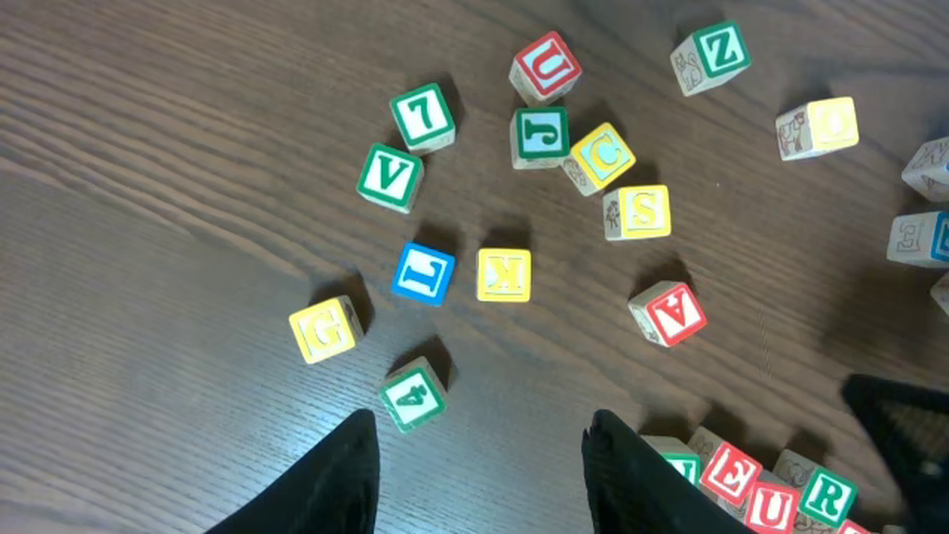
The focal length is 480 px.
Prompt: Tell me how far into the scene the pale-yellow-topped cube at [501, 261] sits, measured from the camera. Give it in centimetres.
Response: 27.7 centimetres

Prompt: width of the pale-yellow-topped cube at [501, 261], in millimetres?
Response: 30 millimetres

